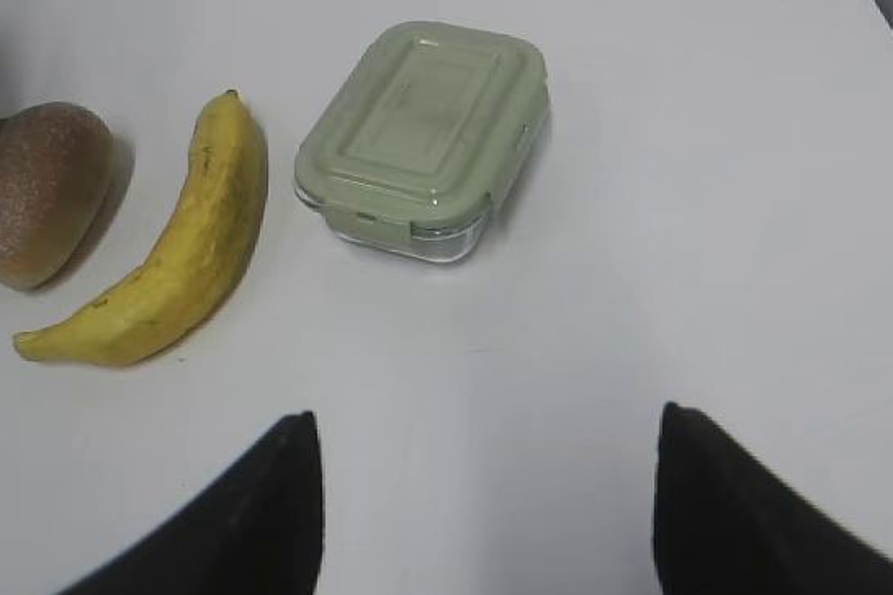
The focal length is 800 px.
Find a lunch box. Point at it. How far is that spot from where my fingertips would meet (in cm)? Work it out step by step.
Where the fingertips would meet: at (486, 469), depth ~ 12.1 cm
Lunch box: at (427, 134), depth ~ 39.8 cm
Forward = object depth - fingertip depth = 39.8 - 12.1 = 27.7 cm
Right of the fingertips ~ -3.2 cm
Down from the fingertips ~ -10.8 cm
Straight-line distance = sqrt(forward**2 + right**2 + down**2) = sqrt(27.7**2 + (-3.2)**2 + (-10.8)**2) = 29.9 cm
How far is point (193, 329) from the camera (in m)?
0.409
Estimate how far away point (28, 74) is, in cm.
53.7
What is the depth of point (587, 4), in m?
0.543
